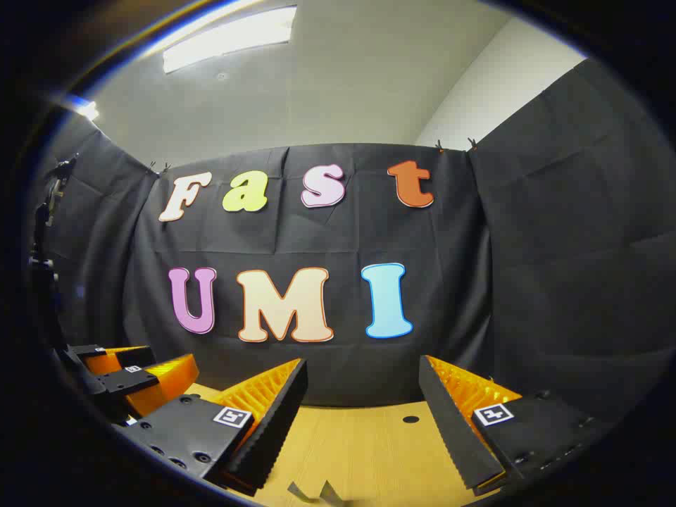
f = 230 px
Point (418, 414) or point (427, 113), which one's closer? point (418, 414)
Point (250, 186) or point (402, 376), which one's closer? point (402, 376)
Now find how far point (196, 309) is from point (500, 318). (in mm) 1222
